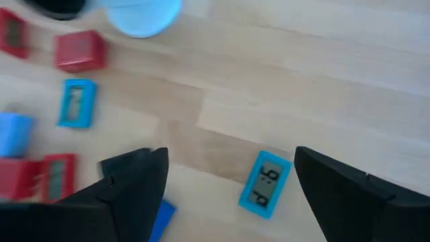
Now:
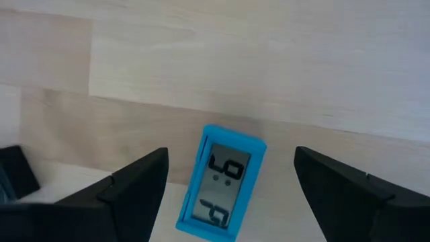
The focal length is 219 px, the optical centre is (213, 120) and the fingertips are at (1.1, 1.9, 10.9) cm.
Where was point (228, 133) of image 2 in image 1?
[272, 155]
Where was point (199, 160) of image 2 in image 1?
[255, 168]
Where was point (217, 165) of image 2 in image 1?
[264, 172]
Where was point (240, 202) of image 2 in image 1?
[275, 193]
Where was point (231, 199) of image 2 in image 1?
[270, 192]
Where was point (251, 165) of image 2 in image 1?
[283, 173]
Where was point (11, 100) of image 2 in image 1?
[152, 124]
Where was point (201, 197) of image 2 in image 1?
[254, 189]
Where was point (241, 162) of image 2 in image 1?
[277, 171]
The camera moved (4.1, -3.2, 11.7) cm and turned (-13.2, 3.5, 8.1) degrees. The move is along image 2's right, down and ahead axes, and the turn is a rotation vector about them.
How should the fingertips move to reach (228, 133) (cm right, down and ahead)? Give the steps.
Same point in image 1: (272, 155)
Lens distortion: small
With the camera's turn undone = (272, 155) rotated by (13.2, -3.5, -8.1) degrees = (258, 97)
Shift in y = 97 - 133 = -36 px
Pixels from centre = 97 - 120 = -23 px
Depth = (focal length · move down - pixels from centre · move ahead) / shift = (219 · (-3.2) - (-23) · 11.7) / (-36) = (-700.8 - (-269.1)) / (-36) = -431.7 / (-36) = 12.0 cm
Right of the camera = (x - centre x) · depth / focal length = (228 - 213) · 12.0 / 219 = 0.8 cm
Down from the camera = (y - centre y) · depth / focal length = (133 - 120) · 12.0 / 219 = 0.7 cm
Offset = (right, down, depth) - fingertips = (0.8, 0.7, 12.0) - (1.1, 1.9, 10.9) = (-0.3, -1.2, 1.1) cm
Would closing now pinch that exact spot? maybe
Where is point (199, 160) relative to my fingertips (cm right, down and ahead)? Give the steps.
Same point in image 1: (255, 168)
Lens distortion: small
With the camera's turn undone = (255, 168) rotated by (13.2, -3.5, -8.1) degrees = (243, 111)
Shift in y = 111 - 160 = -49 px
Pixels from centre = 111 - 120 = -9 px
Depth = (focal length · move down - pixels from centre · move ahead) / shift = (219 · (-3.2) - (-9) · 11.7) / (-49) = (-700.8 - (-105.3)) / (-49) = -595.5 / (-49) = 12.2 cm
Right of the camera = (x - centre x) · depth / focal length = (199 - 213) · 12.2 / 219 = -0.8 cm
Down from the camera = (y - centre y) · depth / focal length = (160 - 120) · 12.2 / 219 = 2.2 cm
Offset = (right, down, depth) - fingertips = (-0.8, 2.2, 12.2) - (1.1, 1.9, 10.9) = (-1.9, 0.3, 1.3) cm
Would closing now pinch that exact spot? maybe
